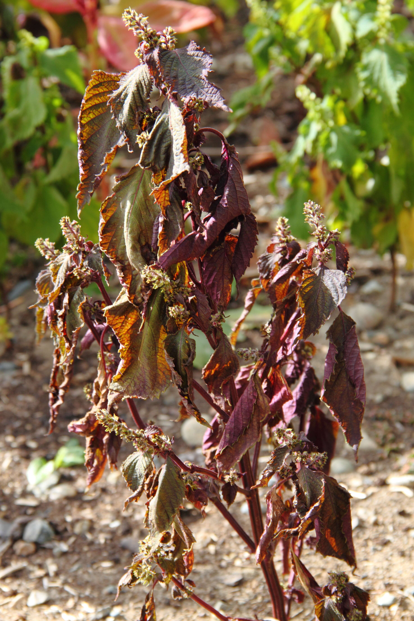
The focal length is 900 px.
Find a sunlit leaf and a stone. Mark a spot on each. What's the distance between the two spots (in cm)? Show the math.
Sunlit leaf: at (344, 379), depth ~ 56.6 cm
Stone: at (365, 315), depth ~ 121.2 cm
Offset in the image plane ~ 13.2 cm
Depth offset = 121.2 - 56.6 = 64.6 cm
Distance = sqrt(offset in the image plane**2 + depth offset**2) = sqrt(13.2**2 + 64.6**2) = 65.9 cm
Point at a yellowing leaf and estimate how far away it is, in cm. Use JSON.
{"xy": [96, 134], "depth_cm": 54.8}
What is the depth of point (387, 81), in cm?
101.3
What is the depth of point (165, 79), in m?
0.518
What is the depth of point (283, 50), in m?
1.185
